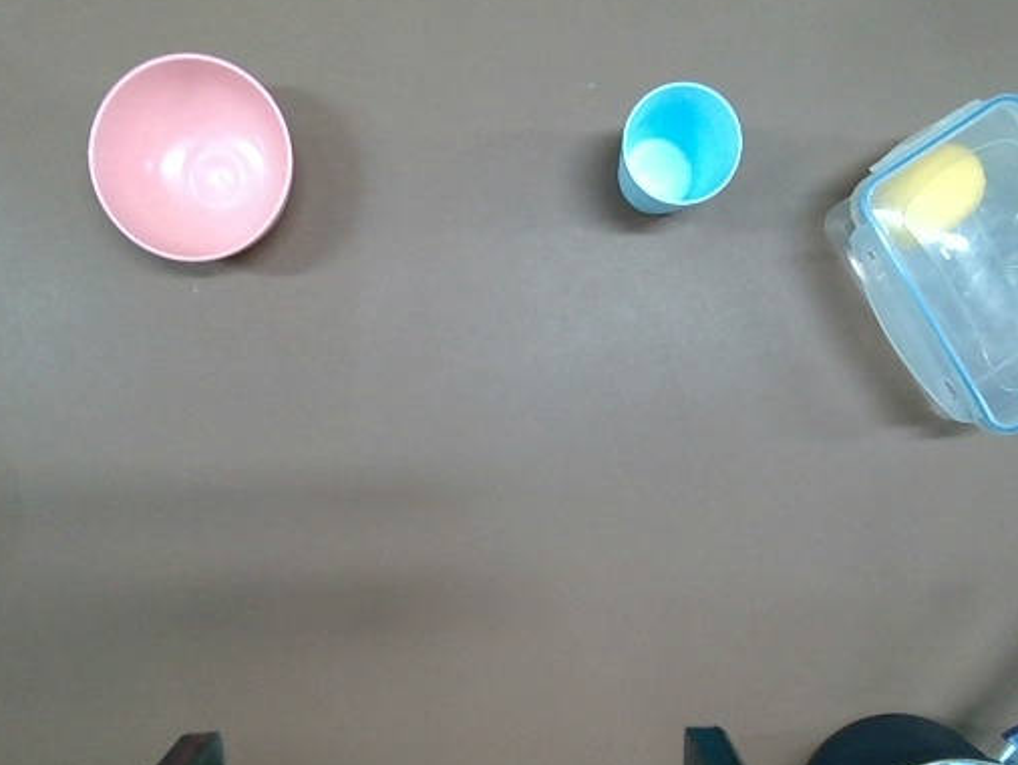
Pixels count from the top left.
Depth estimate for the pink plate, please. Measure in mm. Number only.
541

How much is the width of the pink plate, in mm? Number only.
134

